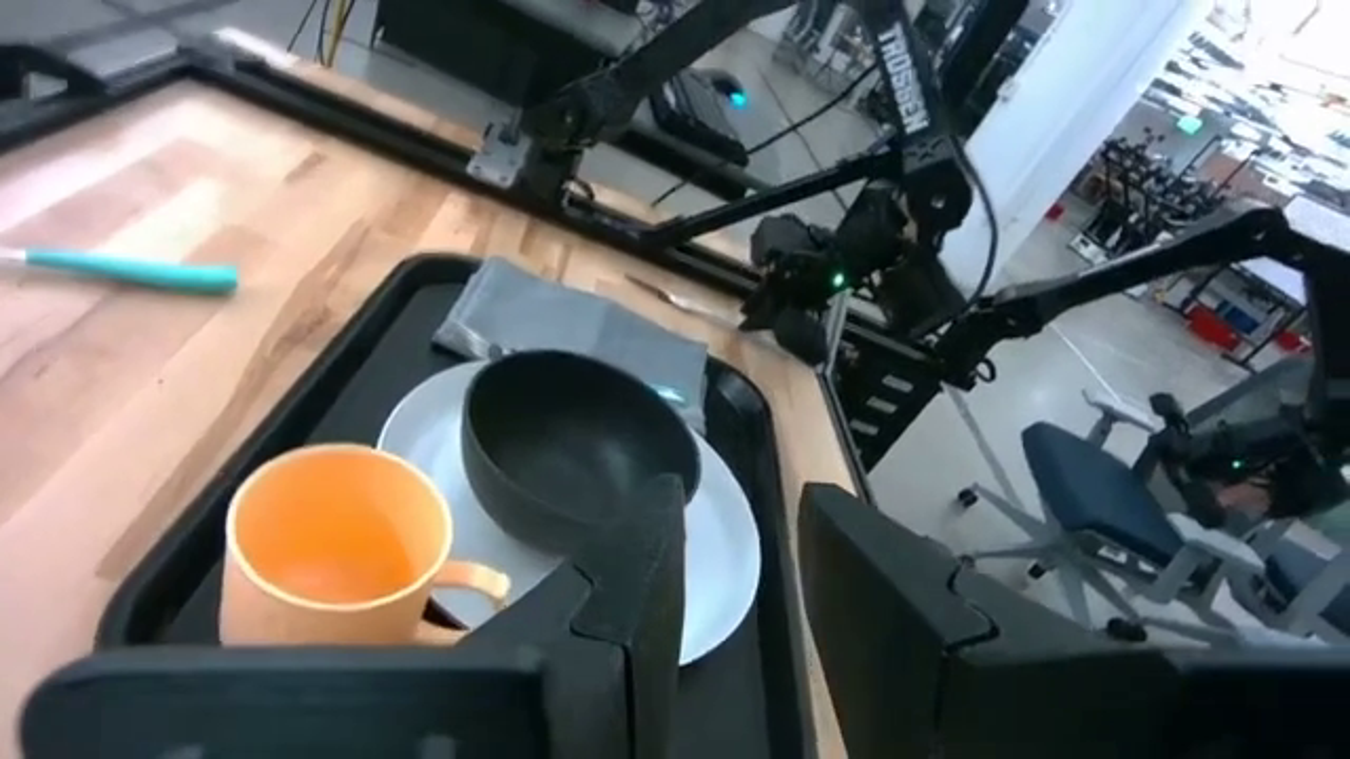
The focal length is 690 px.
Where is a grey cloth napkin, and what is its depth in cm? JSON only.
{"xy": [517, 313], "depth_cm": 59.5}
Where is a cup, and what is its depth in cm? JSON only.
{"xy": [340, 526], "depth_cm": 33.9}
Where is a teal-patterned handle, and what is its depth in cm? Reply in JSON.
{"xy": [190, 277], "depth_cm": 48.2}
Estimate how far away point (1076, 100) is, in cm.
361.6
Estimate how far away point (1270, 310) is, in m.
5.11
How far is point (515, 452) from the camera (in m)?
0.45
